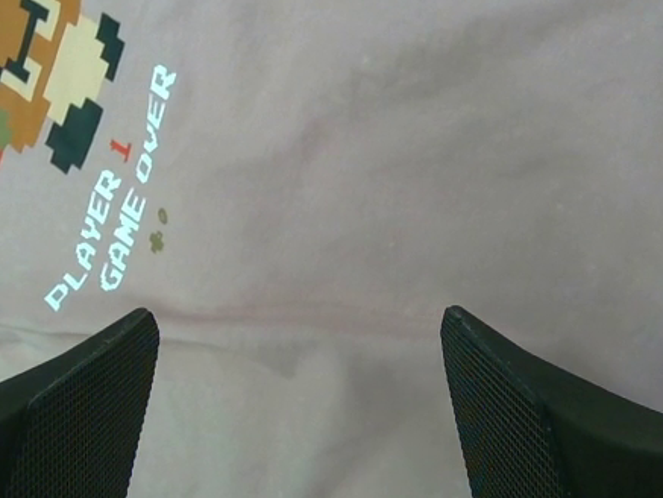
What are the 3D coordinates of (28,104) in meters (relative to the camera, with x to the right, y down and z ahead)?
(-0.162, -0.077, 0.312)

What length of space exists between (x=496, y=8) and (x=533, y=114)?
1.58 inches

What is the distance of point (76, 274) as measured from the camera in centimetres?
30.4

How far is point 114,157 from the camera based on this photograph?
0.948ft

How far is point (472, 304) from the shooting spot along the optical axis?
0.22m

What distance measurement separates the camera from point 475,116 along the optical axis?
0.22 metres

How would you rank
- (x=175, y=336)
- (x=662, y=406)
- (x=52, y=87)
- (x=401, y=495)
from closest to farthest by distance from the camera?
(x=662, y=406) → (x=401, y=495) → (x=175, y=336) → (x=52, y=87)

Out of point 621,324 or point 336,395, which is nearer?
point 621,324

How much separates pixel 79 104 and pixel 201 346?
0.14 m

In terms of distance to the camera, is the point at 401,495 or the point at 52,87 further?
the point at 52,87

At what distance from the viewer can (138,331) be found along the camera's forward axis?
0.14 meters

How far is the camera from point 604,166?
201 mm

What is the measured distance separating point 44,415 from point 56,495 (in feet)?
0.05

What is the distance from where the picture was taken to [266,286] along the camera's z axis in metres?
0.26

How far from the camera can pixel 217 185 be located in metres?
0.27

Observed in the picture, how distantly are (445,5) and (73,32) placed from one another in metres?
0.19

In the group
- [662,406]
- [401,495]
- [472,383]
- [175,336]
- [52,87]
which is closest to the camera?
[472,383]

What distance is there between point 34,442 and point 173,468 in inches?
8.59

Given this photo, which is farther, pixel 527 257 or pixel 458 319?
pixel 527 257

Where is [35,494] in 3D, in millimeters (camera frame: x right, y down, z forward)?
(-44, 36, 87)

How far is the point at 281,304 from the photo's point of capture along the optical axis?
256mm

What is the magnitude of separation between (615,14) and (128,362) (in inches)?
7.23

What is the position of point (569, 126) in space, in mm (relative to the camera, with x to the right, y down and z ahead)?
(81, -42, 204)
